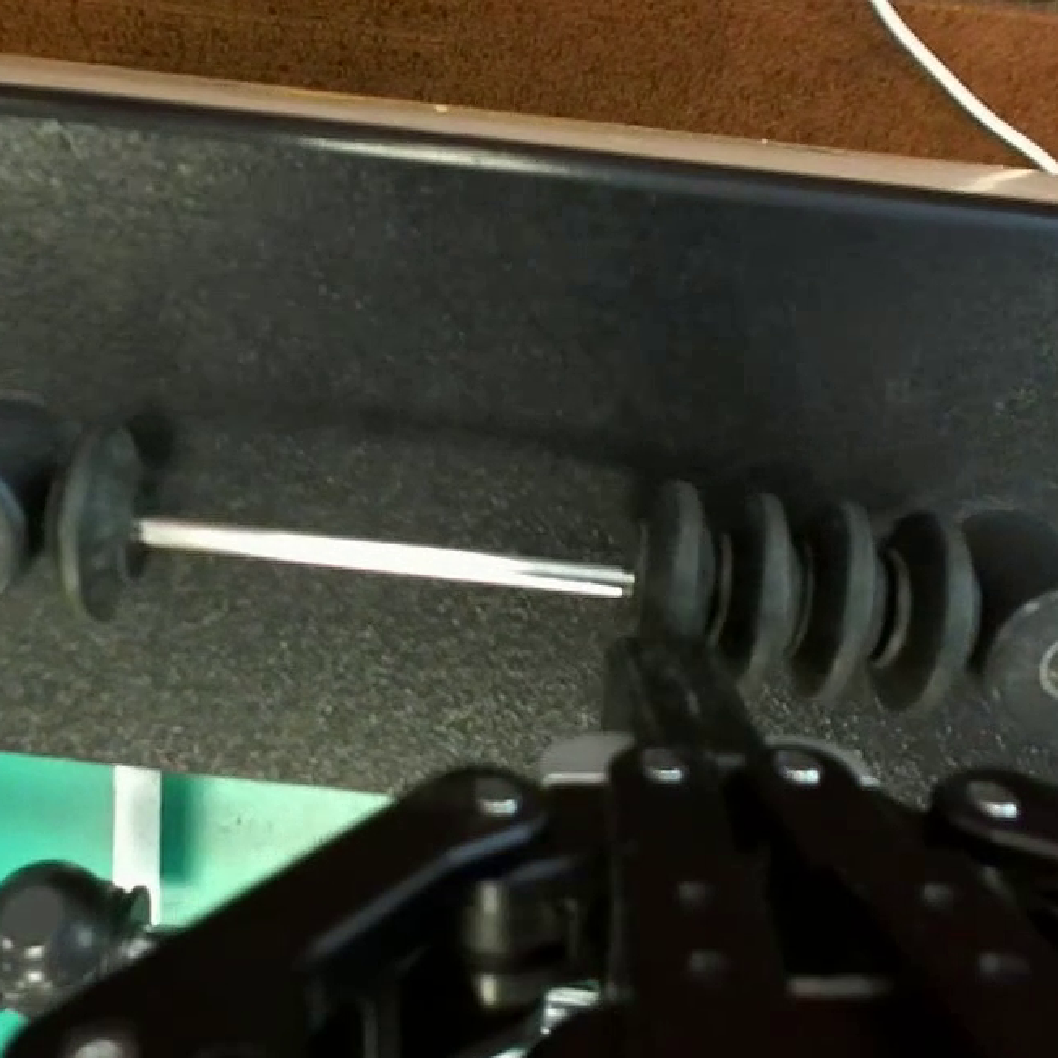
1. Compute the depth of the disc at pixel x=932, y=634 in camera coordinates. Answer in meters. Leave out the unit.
0.174
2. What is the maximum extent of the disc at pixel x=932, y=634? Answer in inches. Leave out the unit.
1.2
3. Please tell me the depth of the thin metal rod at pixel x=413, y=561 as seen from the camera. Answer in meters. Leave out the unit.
0.197
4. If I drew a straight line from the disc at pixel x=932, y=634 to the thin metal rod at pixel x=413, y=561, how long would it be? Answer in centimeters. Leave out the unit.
8.0
